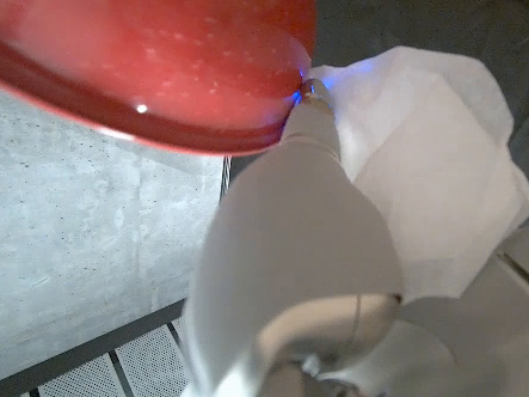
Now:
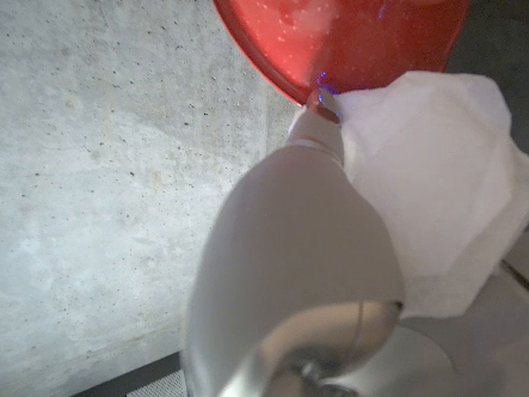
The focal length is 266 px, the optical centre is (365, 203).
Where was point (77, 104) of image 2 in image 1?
out of view
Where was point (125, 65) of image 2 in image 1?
out of view
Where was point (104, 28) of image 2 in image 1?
out of view
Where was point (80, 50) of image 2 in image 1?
out of view
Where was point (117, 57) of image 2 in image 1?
out of view
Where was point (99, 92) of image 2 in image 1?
out of view
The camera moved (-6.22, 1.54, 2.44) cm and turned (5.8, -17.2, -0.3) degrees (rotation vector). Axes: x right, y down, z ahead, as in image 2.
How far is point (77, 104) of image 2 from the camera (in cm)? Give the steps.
Match in image 1: out of view, so can't triangulate
Estimated depth ≈ 63.6 cm
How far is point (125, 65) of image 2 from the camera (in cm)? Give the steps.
Match in image 1: out of view, so can't triangulate
Estimated depth ≈ 63.6 cm
